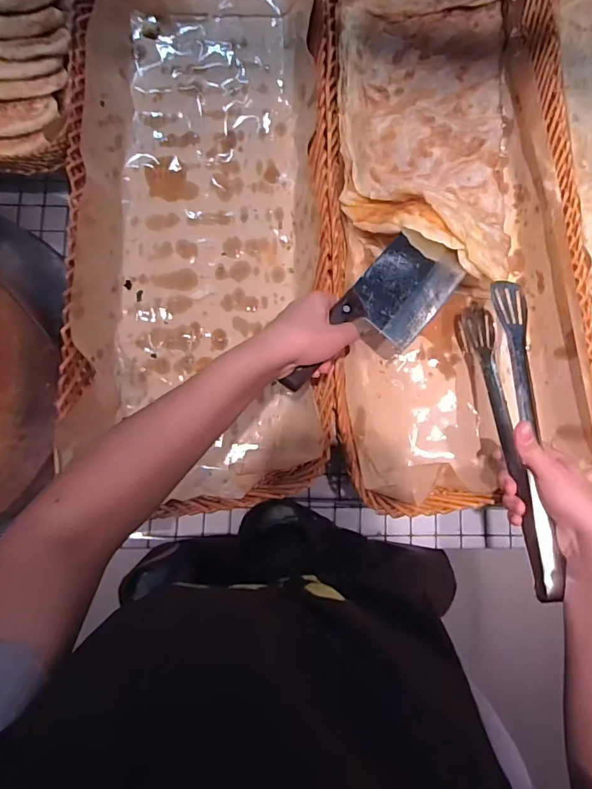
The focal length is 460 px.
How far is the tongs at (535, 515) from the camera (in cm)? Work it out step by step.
Edge pixels: (493, 284), (540, 602)
Physical size ≈ 35.0 cm
Size in the image = √((540 − 493)² + (602 − 284)²) = 321 px
Distance = focal length × physical size ÷ size in the image = 460 × 35.0 ÷ 321 = 50.2 cm
